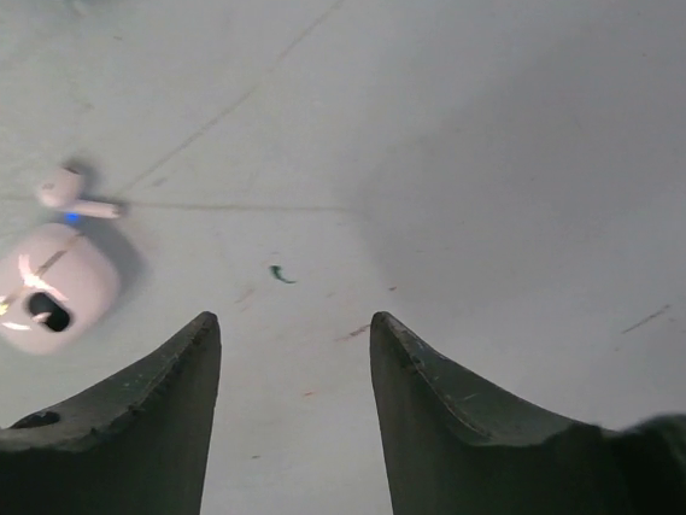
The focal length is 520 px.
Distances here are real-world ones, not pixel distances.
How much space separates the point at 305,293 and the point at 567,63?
0.472ft

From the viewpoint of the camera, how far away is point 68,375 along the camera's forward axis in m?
0.227

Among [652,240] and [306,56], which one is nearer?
[306,56]

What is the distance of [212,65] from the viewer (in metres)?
0.197

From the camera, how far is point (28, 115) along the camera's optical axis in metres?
0.191

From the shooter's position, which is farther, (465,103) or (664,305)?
(664,305)

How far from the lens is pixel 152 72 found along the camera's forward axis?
194 millimetres

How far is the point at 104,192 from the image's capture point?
20.5cm

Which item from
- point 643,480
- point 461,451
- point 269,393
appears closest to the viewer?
point 643,480

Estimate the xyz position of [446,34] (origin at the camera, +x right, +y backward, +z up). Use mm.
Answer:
(40, -207, 87)

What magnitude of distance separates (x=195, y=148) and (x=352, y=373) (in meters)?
0.125

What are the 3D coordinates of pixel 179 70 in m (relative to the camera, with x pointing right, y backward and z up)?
(-0.064, -0.195, 0.072)

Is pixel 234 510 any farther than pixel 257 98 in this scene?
Yes

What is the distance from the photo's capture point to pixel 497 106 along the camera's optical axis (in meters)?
0.219

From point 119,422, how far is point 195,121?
0.154 meters

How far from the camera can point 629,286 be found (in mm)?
256

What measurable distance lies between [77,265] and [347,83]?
13.4 centimetres

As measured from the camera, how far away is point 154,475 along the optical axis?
79mm

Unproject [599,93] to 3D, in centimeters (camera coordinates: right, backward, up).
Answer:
(10.5, -22.4, 6.8)

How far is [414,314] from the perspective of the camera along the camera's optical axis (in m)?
0.244

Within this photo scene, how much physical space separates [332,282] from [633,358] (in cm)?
15.8

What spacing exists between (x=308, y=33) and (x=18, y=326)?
16.9 cm

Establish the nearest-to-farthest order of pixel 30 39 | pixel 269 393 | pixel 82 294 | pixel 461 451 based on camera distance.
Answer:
pixel 461 451 → pixel 30 39 → pixel 82 294 → pixel 269 393
